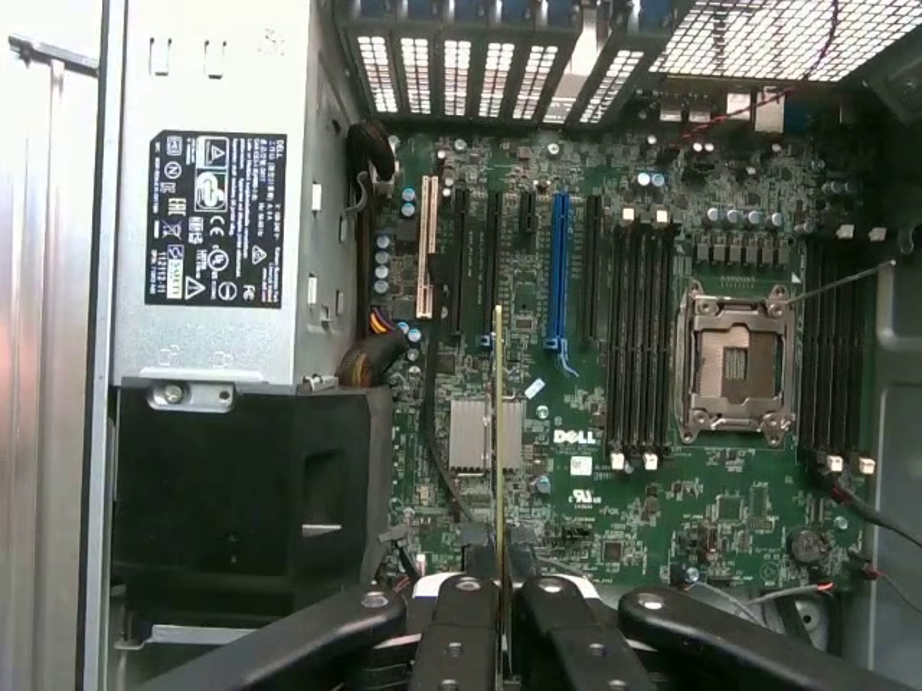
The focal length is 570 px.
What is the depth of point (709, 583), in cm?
35.9
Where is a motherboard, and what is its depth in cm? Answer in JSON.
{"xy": [673, 395], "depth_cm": 35.8}
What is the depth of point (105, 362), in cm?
20.5
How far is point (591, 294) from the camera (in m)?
0.348
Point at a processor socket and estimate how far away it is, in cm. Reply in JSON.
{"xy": [735, 346], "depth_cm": 35.6}
